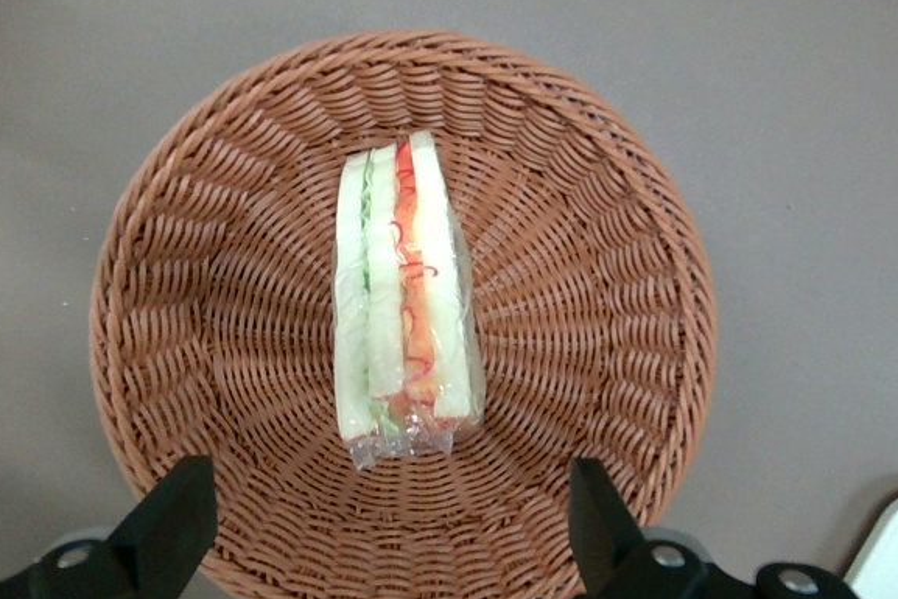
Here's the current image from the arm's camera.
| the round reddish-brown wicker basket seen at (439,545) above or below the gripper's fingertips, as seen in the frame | below |
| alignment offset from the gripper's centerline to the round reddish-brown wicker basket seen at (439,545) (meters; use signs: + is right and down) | 0.01, 0.12 |
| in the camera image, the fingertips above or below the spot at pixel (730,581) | above |
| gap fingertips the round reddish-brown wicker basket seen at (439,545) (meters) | 0.19 |
